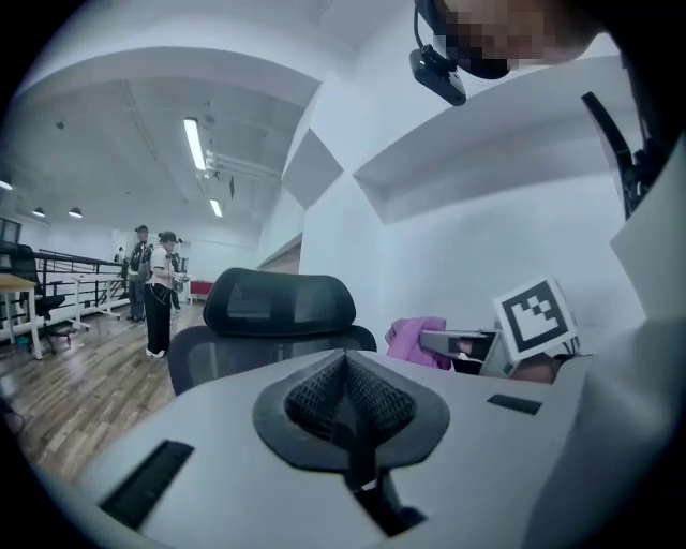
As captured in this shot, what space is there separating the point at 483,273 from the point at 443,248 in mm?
125

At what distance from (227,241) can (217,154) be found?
3029mm

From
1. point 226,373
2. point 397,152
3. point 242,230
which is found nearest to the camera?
point 226,373

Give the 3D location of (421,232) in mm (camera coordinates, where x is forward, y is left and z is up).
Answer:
(449, -235, 119)

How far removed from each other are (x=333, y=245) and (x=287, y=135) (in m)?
2.40

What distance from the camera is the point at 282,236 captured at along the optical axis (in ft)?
5.31

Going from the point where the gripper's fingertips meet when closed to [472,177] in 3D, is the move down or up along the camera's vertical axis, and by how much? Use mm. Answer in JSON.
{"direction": "up", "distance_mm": 298}

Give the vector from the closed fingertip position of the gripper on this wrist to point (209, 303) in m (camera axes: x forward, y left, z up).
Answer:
(0.178, 0.297, -0.016)

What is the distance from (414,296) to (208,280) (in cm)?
542.5

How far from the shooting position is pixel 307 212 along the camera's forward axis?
2.797 feet

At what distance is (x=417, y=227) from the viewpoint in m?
0.46

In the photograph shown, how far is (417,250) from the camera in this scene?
0.46 m

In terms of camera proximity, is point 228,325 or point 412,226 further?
point 412,226

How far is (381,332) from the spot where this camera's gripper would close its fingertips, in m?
0.48

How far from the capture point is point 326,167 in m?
0.56

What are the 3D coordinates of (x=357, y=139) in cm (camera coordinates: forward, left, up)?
(50.4, -5.3, 49.4)

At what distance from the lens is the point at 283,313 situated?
404 millimetres

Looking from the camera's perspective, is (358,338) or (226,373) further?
(358,338)

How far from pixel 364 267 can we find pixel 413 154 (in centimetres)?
40.2

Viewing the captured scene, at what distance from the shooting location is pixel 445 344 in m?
0.19

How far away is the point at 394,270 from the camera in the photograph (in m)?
0.53

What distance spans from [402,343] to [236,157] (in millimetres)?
3648

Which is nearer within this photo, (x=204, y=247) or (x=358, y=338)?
(x=358, y=338)

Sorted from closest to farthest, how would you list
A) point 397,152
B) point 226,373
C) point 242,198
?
point 226,373 → point 397,152 → point 242,198

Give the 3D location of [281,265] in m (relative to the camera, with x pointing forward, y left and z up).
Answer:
(2.183, 0.869, 0.093)

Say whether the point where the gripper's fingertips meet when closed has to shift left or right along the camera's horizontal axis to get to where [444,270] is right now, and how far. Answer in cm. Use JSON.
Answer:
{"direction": "right", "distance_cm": 25.5}

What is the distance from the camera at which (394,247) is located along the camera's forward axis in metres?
0.54
